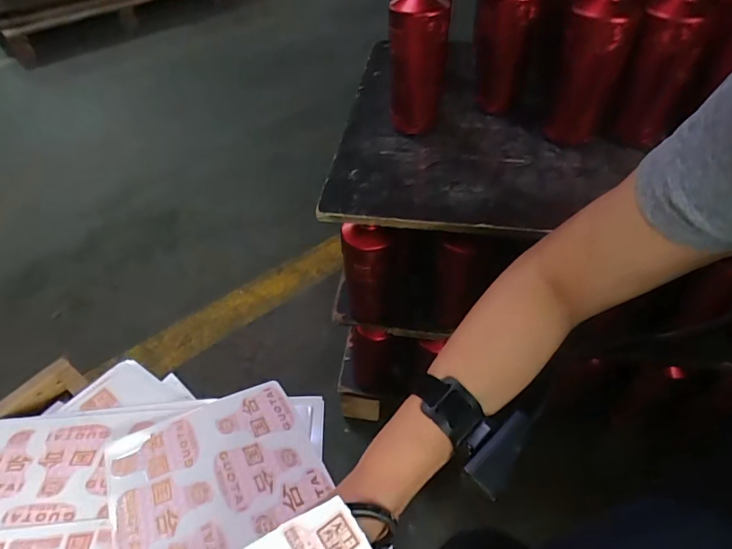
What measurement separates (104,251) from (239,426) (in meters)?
1.236

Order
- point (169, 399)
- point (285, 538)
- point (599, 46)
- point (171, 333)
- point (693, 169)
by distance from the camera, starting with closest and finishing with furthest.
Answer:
point (693, 169) → point (285, 538) → point (169, 399) → point (599, 46) → point (171, 333)

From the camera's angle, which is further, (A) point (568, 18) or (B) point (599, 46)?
(A) point (568, 18)

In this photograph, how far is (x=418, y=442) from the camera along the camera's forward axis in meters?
0.344

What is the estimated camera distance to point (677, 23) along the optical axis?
580 mm

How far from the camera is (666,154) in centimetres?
28.7

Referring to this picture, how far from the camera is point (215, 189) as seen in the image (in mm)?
1385

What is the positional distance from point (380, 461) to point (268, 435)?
172 mm

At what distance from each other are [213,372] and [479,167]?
2.688 ft

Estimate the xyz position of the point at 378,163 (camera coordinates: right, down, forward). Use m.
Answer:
(0.019, -0.168, 0.686)

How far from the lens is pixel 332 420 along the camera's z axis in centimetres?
104.3

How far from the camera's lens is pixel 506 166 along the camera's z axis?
668 mm

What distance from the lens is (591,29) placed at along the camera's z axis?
1.963 ft

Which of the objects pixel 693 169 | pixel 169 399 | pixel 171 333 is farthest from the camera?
pixel 171 333

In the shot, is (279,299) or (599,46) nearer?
(599,46)

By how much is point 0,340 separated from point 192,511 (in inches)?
44.46

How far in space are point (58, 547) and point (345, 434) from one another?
26.46 inches

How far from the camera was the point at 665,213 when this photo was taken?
0.282 m

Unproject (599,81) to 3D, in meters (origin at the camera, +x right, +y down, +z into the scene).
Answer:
(0.328, -0.272, 0.640)

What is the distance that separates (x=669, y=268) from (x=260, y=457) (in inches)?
14.99

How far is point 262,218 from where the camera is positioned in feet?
4.577

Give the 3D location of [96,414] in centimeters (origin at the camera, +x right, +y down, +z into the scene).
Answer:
(-30.6, 15.9, 51.7)

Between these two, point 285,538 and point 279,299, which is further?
point 279,299
